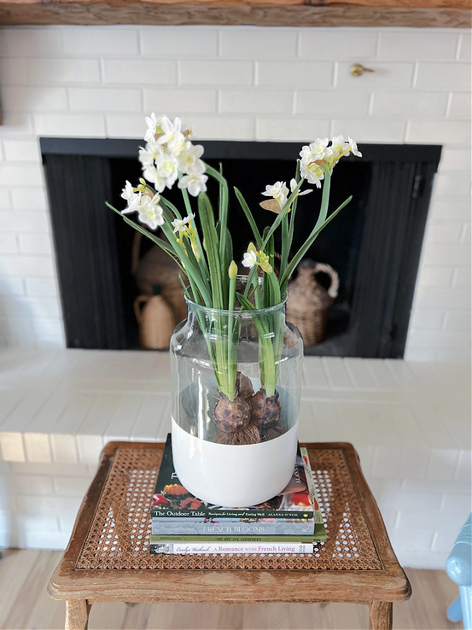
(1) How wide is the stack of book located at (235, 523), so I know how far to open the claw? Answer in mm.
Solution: 266 mm
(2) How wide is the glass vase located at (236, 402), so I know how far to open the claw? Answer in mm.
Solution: 195 mm
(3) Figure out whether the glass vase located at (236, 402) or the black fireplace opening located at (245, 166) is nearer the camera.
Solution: The glass vase
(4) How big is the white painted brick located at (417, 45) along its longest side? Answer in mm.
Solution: 182 mm
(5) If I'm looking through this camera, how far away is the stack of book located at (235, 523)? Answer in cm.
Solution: 105.7 cm
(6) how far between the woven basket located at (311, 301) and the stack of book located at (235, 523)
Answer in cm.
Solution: 99.2 cm
